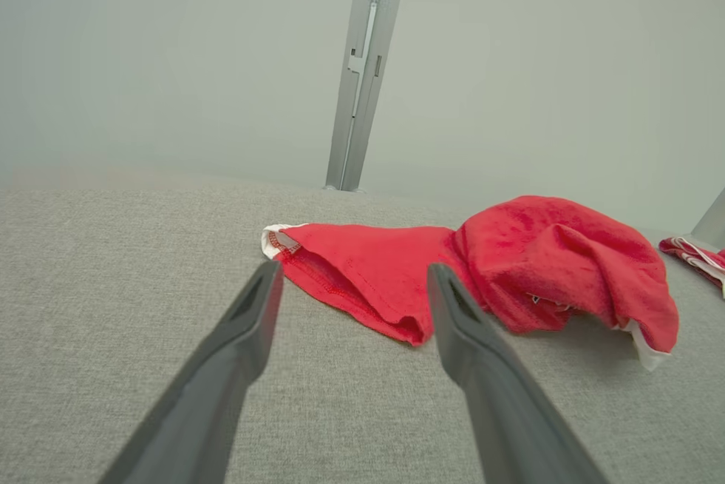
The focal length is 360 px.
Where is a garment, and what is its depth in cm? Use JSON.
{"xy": [545, 260], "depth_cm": 25.0}
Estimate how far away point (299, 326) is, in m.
0.24
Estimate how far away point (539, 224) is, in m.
0.31
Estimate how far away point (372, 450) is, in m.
0.19
